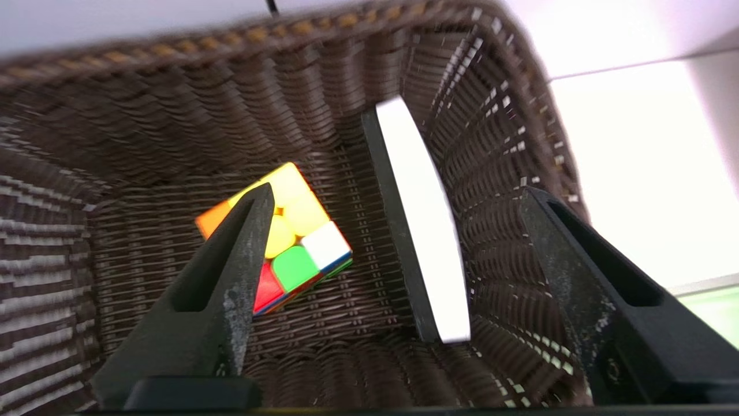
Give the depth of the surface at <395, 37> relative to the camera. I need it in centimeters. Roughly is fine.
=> 18 cm
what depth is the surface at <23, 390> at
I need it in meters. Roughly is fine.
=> 0.19 m
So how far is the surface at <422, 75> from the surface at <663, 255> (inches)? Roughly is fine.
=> 8 in
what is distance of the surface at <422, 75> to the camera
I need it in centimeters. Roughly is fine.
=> 20 cm
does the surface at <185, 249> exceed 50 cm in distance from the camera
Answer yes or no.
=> No
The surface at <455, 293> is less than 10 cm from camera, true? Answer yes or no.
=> No
